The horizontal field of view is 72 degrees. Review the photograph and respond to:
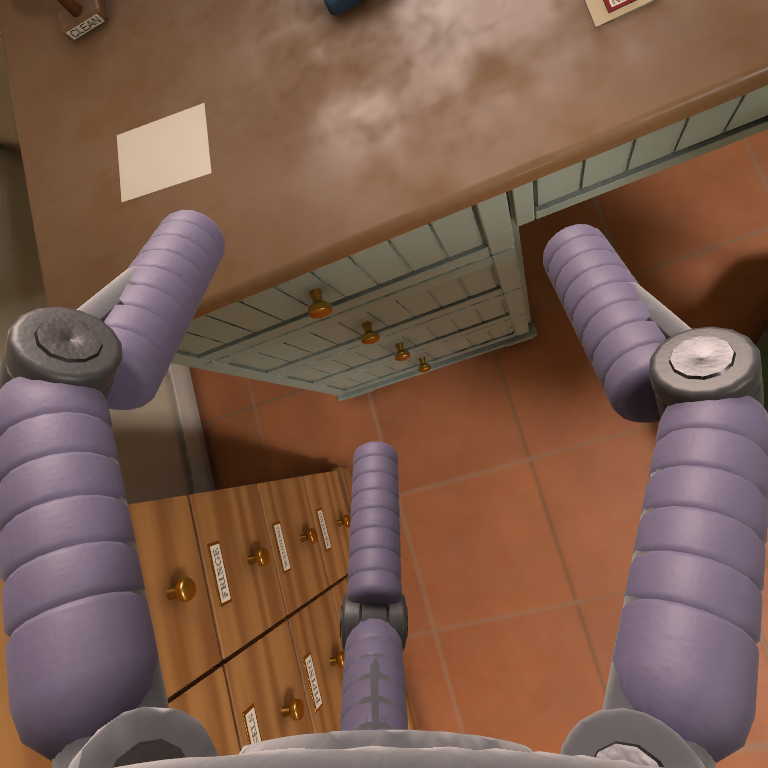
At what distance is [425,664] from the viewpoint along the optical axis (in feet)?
3.750

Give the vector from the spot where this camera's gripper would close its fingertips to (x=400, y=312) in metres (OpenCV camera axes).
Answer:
(0.023, -0.088, 0.588)

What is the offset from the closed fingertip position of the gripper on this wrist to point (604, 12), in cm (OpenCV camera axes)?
(16.2, -26.2, 25.7)

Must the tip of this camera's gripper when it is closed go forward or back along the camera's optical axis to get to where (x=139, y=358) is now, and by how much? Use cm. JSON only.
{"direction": "back", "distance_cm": 5.1}

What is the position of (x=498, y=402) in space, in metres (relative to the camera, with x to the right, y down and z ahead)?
(0.249, 0.040, 1.150)

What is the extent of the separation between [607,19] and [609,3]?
0.011 meters

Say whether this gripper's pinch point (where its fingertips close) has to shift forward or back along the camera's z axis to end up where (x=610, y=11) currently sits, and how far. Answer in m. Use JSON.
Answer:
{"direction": "forward", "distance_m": 0.255}

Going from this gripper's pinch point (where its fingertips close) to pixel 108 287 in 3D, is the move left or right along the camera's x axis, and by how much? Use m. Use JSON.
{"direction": "left", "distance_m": 0.045}

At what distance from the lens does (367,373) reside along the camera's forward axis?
1.046 m

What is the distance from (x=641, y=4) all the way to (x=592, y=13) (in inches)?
1.29

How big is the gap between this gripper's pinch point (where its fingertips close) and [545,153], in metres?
0.330

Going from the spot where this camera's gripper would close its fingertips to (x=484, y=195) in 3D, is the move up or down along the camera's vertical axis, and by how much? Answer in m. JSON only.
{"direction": "up", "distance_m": 0.137}

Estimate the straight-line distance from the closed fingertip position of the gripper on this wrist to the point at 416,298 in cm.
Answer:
56.0

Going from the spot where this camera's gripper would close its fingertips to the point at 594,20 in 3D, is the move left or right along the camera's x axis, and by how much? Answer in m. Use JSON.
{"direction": "right", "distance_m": 0.155}

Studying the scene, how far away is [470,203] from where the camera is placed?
418 mm

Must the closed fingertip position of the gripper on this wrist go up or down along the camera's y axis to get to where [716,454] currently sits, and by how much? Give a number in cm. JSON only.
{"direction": "down", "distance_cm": 1.8}

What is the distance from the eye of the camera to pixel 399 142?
0.427 m

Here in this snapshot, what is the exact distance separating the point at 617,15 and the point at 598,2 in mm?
18

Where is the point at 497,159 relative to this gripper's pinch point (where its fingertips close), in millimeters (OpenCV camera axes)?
(87, -161, 272)

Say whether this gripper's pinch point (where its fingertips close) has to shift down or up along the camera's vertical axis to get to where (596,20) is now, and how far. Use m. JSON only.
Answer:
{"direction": "up", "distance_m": 0.257}
